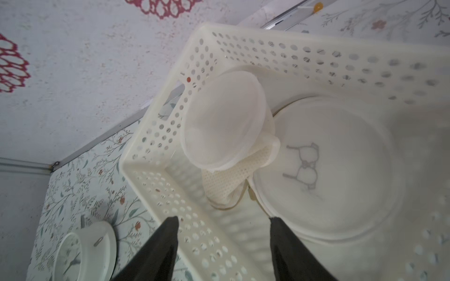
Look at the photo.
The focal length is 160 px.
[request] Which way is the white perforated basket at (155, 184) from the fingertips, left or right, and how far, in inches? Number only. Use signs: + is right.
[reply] -4.2
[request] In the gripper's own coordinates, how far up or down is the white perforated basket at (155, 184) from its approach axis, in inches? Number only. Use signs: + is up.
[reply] -3.2
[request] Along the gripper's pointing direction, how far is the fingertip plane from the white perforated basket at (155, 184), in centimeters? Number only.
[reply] 12.4
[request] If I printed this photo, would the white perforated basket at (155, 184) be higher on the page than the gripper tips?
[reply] yes
